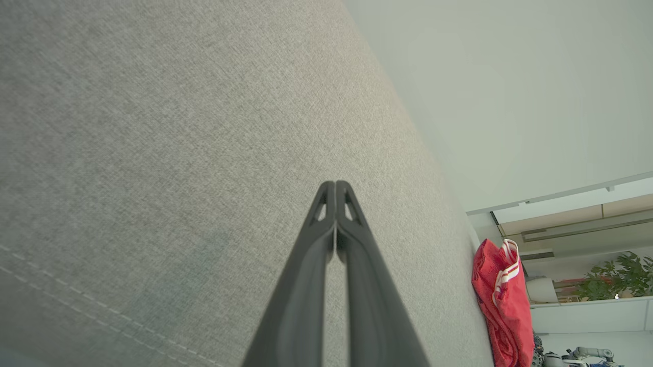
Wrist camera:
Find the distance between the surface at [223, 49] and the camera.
15.2 centimeters
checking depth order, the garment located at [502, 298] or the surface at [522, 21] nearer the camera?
the garment located at [502, 298]
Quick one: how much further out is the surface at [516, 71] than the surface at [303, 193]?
43.2 centimeters
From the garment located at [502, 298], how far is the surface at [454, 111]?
51.2 centimeters
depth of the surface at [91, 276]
10.3 centimeters
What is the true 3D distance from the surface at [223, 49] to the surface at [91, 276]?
13.8 centimeters
